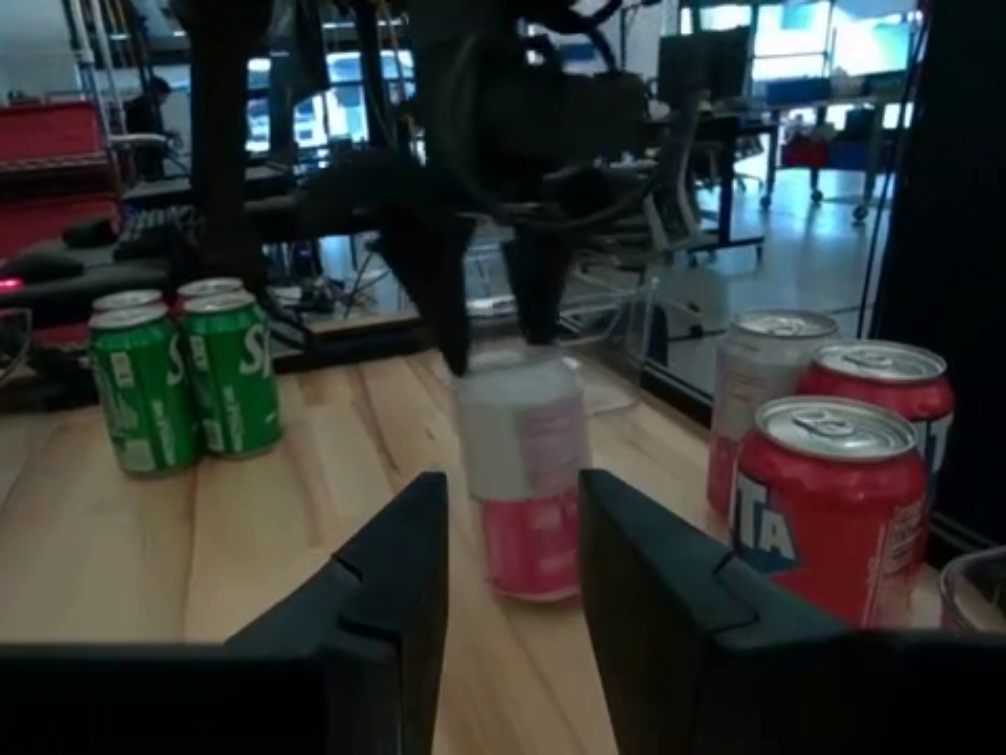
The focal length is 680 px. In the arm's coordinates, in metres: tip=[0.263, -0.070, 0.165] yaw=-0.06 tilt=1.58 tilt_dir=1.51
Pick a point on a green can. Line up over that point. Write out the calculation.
Green can: pixel (139, 363)
Where the gripper would land: below the image
Error right in the image ≈ -0.229 m
Error up in the image ≈ 0.363 m
Image right, in the arm's axes = (cos(yaw), sin(yaw)) = (cos(-0.06), sin(-0.06)) = (0.998, -0.060)
Image up, in the arm's axes = (-sin(yaw), cos(yaw)) = (0.060, 0.998)
Move = error right * image right + error up * image up = -0.229 * (0.998, -0.060) + 0.363 * (0.060, 0.998) = (-0.207, 0.376) m
New position = tip + move = (0.263, -0.070) + (-0.207, 0.376) = (0.056, 0.306) m
Length of the move = sqrt((-0.207)^2 + 0.376^2) = 0.429 m
Already lined up (within 0.02 m)? 0.429 >= 0.02, so no
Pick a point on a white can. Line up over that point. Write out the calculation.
White can: pixel (520, 395)
Where the gripper would land: below the image
Error right in the image ≈ 0.025 m
Error up in the image ≈ 0.198 m
Image right, in the arm's axes = (cos(yaw), sin(yaw)) = (cos(-0.06), sin(-0.06)) = (0.998, -0.060)
Image up, in the arm's axes = (-sin(yaw), cos(yaw)) = (0.060, 0.998)
Move = error right * image right + error up * image up = 0.025 * (0.998, -0.060) + 0.198 * (0.060, 0.998) = (0.037, 0.196) m
New position = tip + move = (0.263, -0.070) + (0.037, 0.196) = (0.300, 0.126) m
Length of the move = sqrt(0.037^2 + 0.196^2) = 0.199 m
Already lined up (within 0.02 m)? 0.199 >= 0.02, so no
